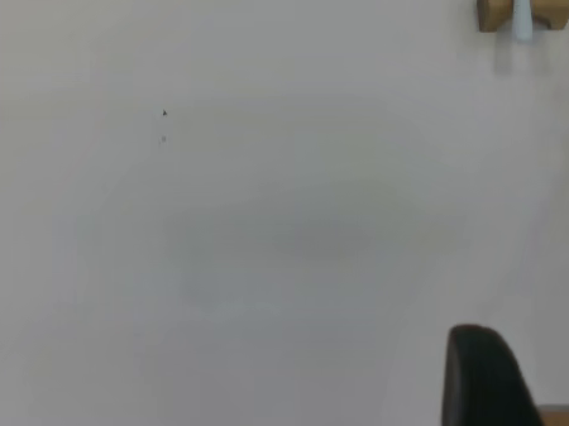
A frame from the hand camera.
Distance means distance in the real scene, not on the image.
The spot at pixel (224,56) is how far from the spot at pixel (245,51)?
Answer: around 0.016 meters
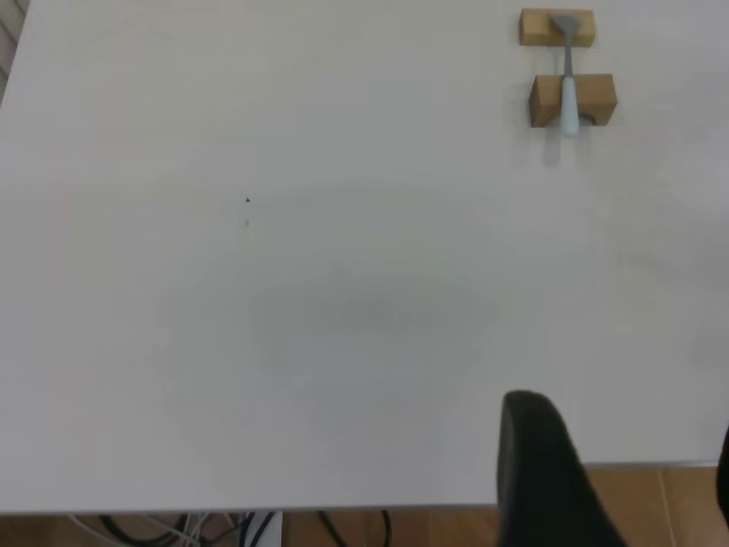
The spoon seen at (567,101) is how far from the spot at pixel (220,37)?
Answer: around 0.310 meters
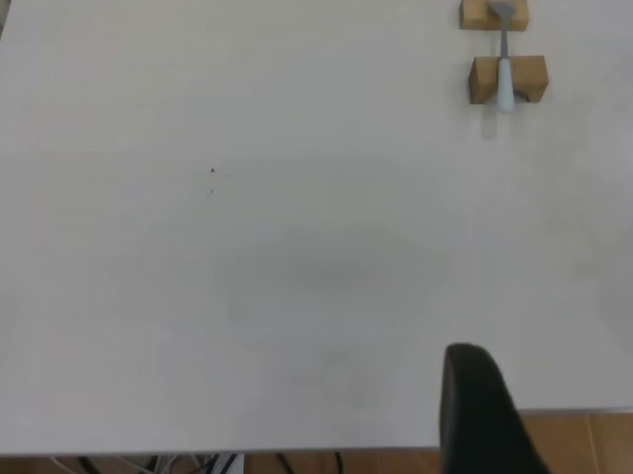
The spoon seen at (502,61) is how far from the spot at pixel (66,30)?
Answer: around 0.417 meters
